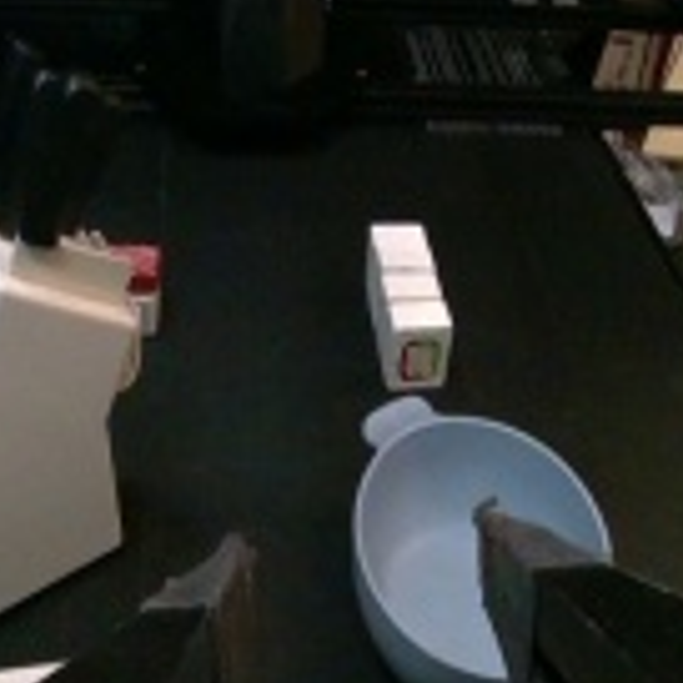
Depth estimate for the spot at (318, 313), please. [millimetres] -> 530 mm
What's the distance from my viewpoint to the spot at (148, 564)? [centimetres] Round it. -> 39 cm
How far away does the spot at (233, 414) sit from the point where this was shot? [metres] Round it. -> 0.47 m
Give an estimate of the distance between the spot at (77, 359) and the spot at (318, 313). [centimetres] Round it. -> 22 cm
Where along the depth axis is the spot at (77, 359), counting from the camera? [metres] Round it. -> 0.34 m
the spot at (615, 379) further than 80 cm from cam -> no
